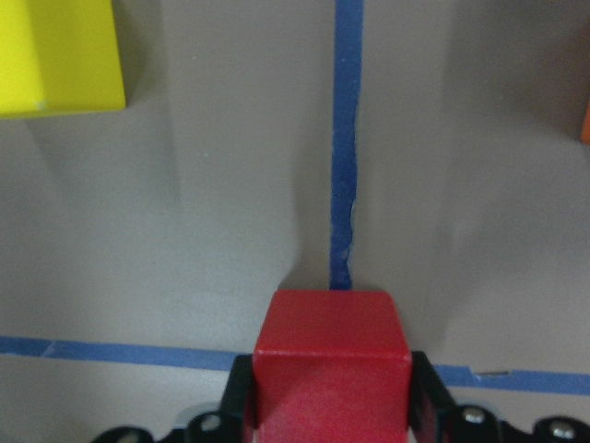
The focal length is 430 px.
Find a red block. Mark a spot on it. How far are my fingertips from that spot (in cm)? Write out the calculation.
Where the fingertips would meet: pixel (328, 376), depth ≈ 16.0 cm
Red block: pixel (333, 357), depth ≈ 13.0 cm
Ahead = object depth − fingertip depth = 13.0 − 16.0 = -3.0 cm
Right of the fingertips ≈ -0.1 cm
Down from the fingertips ≈ -1.6 cm
Straight-line distance = √(ahead² + right² + down²) = √((-3.0)² + (-0.1)² + (-1.6)²) = 3.4 cm
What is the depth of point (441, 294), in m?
0.172
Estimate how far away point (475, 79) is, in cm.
15.1
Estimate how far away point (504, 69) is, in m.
0.149
